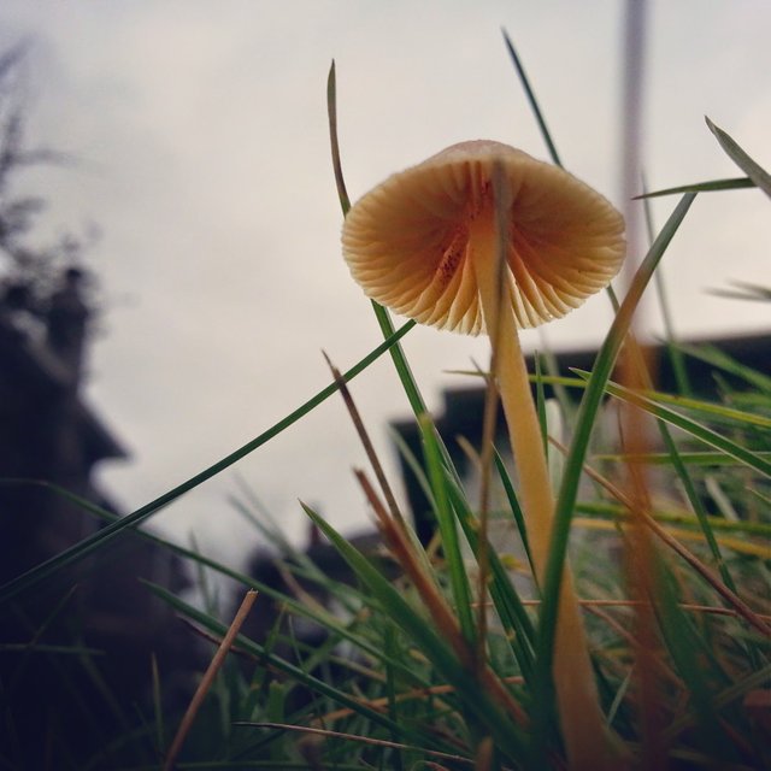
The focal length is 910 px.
From the camera, how far is the green grass blade at (x=583, y=443)? Approx. 6.5 centimetres
